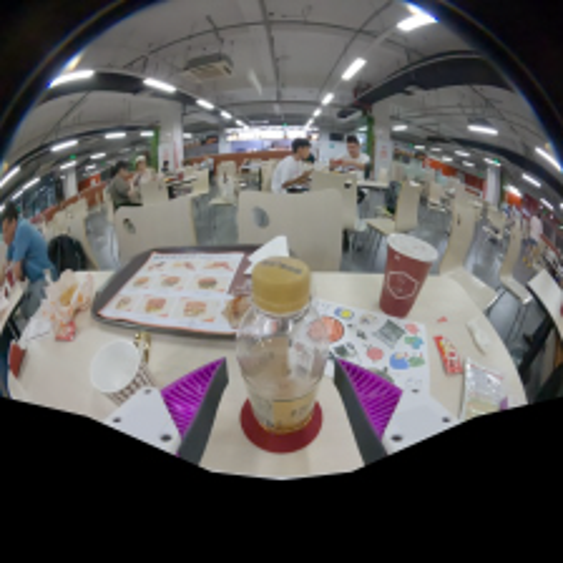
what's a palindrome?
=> A palindrome is a word or phrase that reads the same forwards and backwards.
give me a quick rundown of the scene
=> A gripper with purple fingers is at a pale table in a large canteen-style dining area. On the table are a clear bottle, cups, a tray with a printed liner and some wrappers. A few people are sitting at other tables in the background.
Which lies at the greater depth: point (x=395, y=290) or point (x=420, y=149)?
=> point (x=420, y=149)
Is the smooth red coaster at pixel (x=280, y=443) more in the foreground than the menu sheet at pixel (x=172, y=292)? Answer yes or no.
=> yes
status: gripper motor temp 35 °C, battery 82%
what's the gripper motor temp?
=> 35 °C
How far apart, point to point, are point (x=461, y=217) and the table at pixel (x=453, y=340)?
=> approx. 109.8 centimetres
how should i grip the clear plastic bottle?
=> Gently, so it doesn't crush
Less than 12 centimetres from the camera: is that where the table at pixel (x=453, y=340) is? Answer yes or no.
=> no
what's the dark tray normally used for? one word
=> Carrying
